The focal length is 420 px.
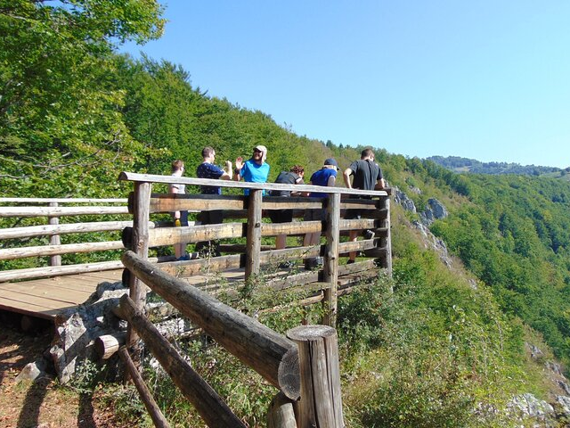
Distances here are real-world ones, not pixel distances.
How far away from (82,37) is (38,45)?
919 mm

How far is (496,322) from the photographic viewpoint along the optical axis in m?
5.80

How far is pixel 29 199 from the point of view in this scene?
274 inches

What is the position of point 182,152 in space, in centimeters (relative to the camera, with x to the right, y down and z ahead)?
(-417, -251, 1737)

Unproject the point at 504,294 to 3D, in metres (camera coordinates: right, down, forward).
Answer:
(31.88, 11.70, 60.80)

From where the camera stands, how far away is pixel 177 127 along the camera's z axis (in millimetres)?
18133

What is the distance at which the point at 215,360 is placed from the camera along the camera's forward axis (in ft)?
11.4

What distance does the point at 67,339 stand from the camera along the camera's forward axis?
3.78 metres

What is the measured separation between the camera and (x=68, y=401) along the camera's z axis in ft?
11.5

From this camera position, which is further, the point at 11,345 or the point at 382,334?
the point at 382,334

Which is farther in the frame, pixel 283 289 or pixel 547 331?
pixel 547 331

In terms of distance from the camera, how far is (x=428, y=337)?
6.75 m

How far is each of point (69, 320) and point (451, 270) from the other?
2931 inches

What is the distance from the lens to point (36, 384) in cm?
378

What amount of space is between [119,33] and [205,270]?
7444mm

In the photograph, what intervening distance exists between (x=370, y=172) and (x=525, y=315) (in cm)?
6541

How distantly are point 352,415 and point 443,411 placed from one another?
902mm

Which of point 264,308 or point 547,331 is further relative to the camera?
point 547,331

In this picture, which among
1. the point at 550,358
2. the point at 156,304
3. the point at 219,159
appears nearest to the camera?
the point at 156,304

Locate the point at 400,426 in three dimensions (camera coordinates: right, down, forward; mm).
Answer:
(1171, 2155, 4278)

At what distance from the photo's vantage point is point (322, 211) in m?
6.15

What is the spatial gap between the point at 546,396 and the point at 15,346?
444 inches

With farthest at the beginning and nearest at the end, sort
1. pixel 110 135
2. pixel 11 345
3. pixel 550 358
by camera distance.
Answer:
pixel 550 358
pixel 110 135
pixel 11 345
